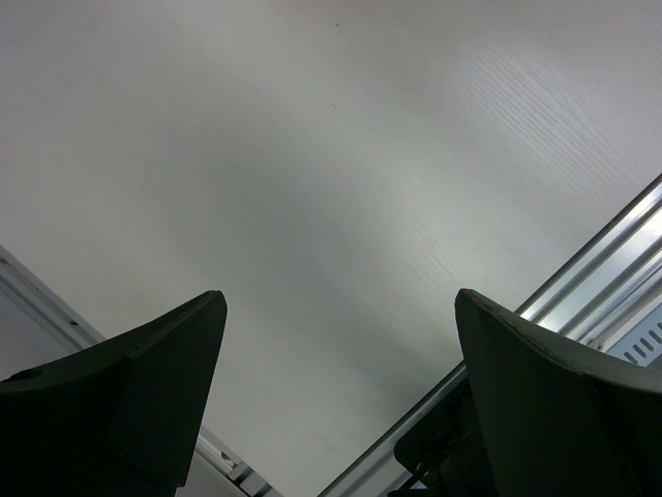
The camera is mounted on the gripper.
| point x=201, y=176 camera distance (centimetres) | 41.3 |
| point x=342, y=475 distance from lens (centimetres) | 44.8 |
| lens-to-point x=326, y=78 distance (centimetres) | 39.1 |
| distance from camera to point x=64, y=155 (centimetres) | 41.9 |
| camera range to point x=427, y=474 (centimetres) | 43.1 |
